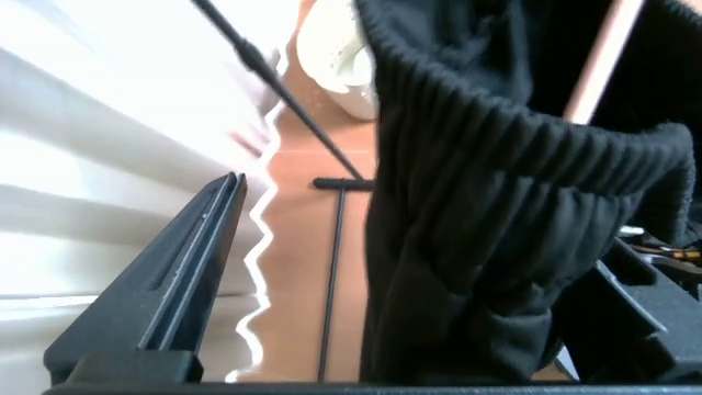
Input: Depth estimate for the surface at (x=225, y=346), please.
(1) 812 mm (2) 1192 mm
Output: 2
Input: Please report the distance between the lens and the surface at (x=54, y=81).
(1) 678 mm (2) 174 mm (3) 344 mm (4) 1338 mm
Output: 1
Input: Which is nearer to us in this shot, the surface at (x=165, y=216) or the surface at (x=303, y=187)?
(1) the surface at (x=303, y=187) (2) the surface at (x=165, y=216)
Output: 2
Input: How far off is the surface at (x=21, y=119) from whoever took this picture?
(1) 920 mm (2) 638 mm
Output: 2
Input: How far does the surface at (x=227, y=318) lie from the point of view of this shot?
(1) 2536 mm (2) 1177 mm
Output: 2
Input: i need the depth for the surface at (x=263, y=250)
(1) 1414 mm (2) 711 mm (3) 2811 mm
Output: 1
